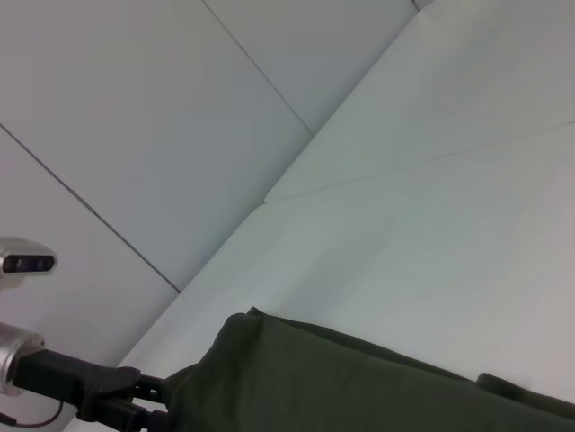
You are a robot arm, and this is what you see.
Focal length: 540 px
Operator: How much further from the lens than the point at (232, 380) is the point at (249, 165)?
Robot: 0.465 metres
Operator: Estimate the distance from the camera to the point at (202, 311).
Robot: 0.733 metres
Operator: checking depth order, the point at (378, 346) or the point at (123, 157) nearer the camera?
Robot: the point at (378, 346)
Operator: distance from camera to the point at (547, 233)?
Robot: 0.382 metres
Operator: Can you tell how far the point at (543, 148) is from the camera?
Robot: 0.466 metres
